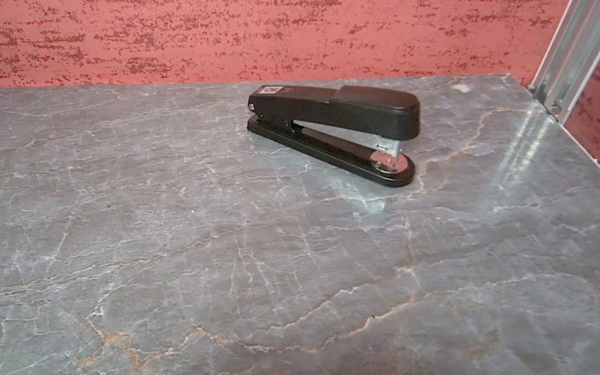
- What is the depth value of the black stapler at (336, 131) in meters? Reply in plain English.
- Somewhere near 0.326 metres.
- Is distance camera to pixel (548, 156) smaller than 0.2 metres? Reply YES or NO.
- NO
- How far into the scene is pixel (520, 21), counting from the camera in meters? Reply in plain English.
- Its depth is about 0.429 metres.
- Pixel (374, 74) vs pixel (586, 357), which is nearer the lens? Reply in plain English.
- Pixel (586, 357).
- How far away does pixel (587, 61) sit from the point where this was shot in meters? Reply in plain English.
- Estimated at 0.428 metres.
- How far from the camera would you say pixel (214, 173) is in meters? Reply in plain English.
- Looks like 0.307 metres.
